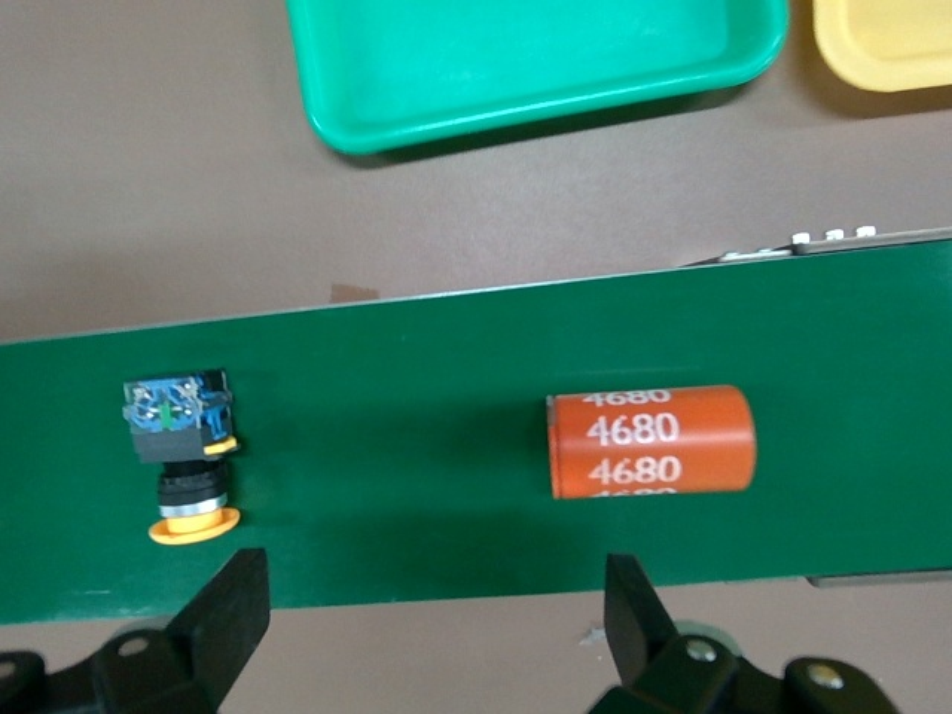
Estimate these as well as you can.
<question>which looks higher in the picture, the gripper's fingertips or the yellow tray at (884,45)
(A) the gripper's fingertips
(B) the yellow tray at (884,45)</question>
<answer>B</answer>
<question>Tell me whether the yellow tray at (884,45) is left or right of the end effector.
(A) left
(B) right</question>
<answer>B</answer>
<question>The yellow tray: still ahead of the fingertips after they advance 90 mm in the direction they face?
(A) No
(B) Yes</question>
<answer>B</answer>
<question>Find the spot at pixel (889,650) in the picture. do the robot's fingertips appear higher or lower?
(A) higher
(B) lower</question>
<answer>A</answer>
